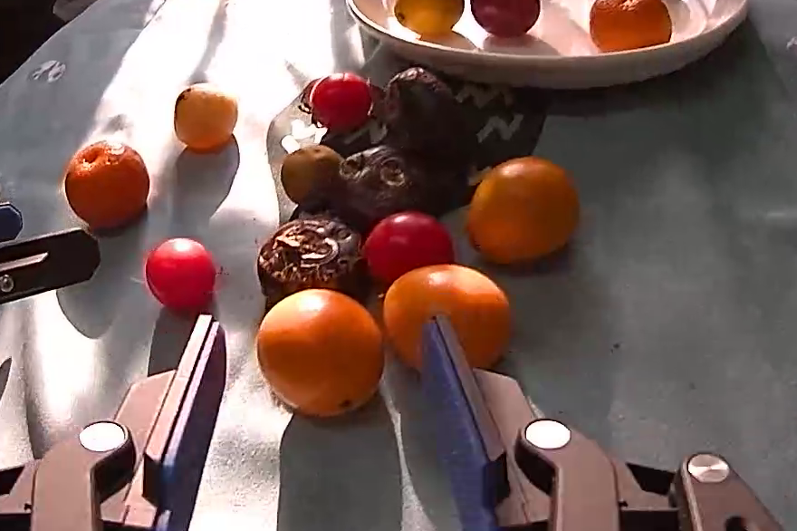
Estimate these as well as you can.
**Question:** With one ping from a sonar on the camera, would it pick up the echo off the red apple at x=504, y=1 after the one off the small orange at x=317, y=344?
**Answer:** yes

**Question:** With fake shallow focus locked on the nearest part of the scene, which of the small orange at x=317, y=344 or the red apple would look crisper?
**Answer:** the small orange

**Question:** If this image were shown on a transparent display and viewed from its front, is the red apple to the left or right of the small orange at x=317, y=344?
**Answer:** right

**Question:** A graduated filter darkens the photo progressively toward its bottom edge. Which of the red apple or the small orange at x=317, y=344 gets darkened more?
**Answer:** the small orange

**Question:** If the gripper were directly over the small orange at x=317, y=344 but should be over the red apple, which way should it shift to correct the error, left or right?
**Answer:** right

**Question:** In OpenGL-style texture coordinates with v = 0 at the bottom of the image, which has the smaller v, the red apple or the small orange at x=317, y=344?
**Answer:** the small orange

